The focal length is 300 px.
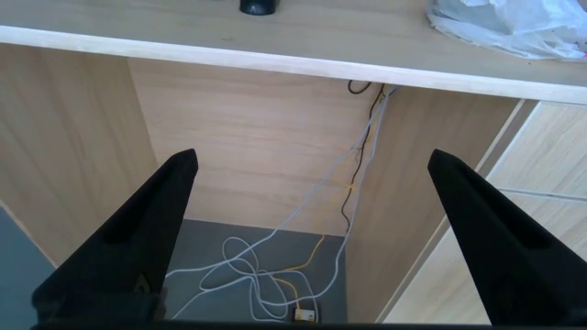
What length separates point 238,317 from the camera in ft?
3.44

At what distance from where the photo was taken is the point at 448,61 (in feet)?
1.05

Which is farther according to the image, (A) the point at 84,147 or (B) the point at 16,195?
(A) the point at 84,147

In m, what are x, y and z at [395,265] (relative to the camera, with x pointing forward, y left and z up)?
(0.656, -0.217, -0.204)

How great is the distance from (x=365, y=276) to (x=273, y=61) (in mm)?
749

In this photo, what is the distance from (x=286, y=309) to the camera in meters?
1.05

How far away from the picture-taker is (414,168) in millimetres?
614

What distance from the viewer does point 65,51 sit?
616 millimetres

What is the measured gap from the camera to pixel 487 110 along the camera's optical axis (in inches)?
15.50

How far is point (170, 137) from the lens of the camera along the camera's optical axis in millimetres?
970

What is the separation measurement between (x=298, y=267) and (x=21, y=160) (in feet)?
2.88

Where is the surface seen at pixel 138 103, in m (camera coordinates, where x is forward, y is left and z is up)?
(0.886, 0.461, 0.202)

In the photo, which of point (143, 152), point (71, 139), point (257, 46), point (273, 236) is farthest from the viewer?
point (273, 236)

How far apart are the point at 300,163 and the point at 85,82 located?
623 millimetres

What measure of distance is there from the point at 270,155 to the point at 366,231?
1.276 ft

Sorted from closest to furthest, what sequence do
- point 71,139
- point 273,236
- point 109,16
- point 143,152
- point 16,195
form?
point 109,16 → point 16,195 → point 71,139 → point 143,152 → point 273,236

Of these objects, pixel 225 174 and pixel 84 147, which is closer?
pixel 84 147

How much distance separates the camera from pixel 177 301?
1.04 metres

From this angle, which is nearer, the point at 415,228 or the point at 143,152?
the point at 415,228

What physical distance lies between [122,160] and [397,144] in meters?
0.75

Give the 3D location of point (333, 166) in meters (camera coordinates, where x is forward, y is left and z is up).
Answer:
(1.016, -0.128, 0.017)

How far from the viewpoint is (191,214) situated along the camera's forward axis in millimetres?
1235

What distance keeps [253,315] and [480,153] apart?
91.5 cm
